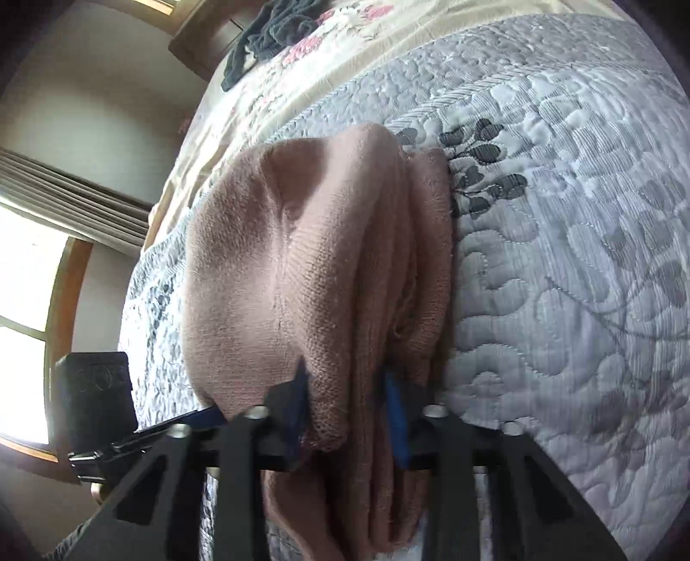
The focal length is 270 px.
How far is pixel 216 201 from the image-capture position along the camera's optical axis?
16.2 centimetres

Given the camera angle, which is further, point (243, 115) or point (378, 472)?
point (243, 115)

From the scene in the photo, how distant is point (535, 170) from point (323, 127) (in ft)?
0.908

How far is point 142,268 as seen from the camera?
0.694 m

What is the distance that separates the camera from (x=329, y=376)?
0.105 meters

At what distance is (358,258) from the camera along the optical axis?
11.9cm

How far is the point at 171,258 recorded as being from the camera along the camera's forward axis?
1.654 feet

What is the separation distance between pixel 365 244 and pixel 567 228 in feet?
0.353

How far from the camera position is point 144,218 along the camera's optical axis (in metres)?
1.179

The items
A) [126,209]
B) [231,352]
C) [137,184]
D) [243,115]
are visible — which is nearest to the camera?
[231,352]

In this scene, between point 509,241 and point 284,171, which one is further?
point 284,171

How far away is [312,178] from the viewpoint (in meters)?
0.153

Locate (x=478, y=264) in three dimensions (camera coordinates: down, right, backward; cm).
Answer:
(-1.6, 7.2, -12.9)

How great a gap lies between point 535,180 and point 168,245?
735 millimetres

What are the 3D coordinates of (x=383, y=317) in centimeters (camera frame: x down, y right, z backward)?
(1.1, 1.8, -12.2)

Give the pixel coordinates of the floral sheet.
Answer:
[345, 47]

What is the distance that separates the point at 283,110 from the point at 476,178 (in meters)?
0.372

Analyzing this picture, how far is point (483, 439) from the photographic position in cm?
6.7
